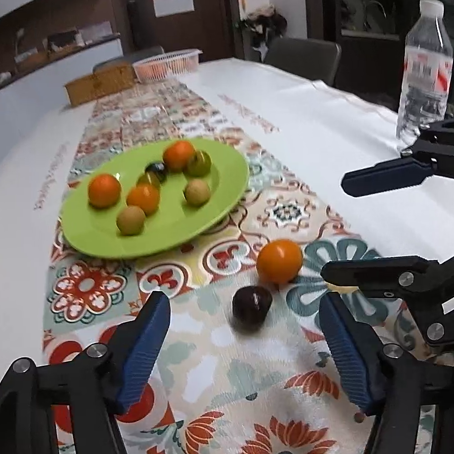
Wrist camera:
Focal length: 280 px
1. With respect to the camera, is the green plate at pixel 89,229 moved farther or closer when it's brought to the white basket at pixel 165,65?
Farther
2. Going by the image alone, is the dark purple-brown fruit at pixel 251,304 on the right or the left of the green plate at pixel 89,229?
Right
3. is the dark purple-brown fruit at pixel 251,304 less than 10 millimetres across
No
